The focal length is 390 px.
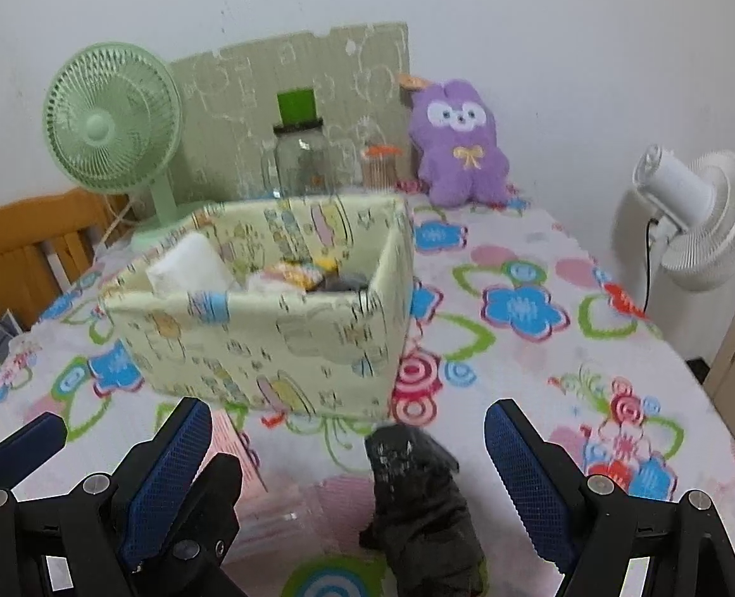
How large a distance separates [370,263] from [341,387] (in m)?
0.140

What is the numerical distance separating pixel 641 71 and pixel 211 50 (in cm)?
80.1

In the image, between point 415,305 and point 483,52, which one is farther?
point 483,52

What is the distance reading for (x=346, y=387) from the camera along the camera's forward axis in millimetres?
220

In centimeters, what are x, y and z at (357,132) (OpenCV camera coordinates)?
(-1.5, -27.7, 61.2)

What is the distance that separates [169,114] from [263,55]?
0.742ft

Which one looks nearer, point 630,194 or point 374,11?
point 374,11

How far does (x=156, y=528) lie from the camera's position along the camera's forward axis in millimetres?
67

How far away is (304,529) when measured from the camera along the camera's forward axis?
0.179 m

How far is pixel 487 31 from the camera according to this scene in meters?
0.514

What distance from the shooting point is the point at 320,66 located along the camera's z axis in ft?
1.794

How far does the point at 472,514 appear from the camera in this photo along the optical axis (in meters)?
0.179

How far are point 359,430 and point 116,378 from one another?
0.730 feet

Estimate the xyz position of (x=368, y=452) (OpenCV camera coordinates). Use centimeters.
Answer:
(0.1, 7.5, 17.9)

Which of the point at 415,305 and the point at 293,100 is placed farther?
the point at 293,100

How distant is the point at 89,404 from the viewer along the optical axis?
26.1 centimetres

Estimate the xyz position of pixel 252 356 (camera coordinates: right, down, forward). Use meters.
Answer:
(-0.068, 0.034, 0.222)

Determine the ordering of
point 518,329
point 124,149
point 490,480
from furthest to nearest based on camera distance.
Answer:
1. point 124,149
2. point 518,329
3. point 490,480

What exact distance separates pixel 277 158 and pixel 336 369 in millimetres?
384

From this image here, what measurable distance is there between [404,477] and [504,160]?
1.620 feet

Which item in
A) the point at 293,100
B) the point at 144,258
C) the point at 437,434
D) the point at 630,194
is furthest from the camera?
the point at 630,194

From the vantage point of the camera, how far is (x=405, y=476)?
0.167 meters

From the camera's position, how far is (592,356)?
0.265 m
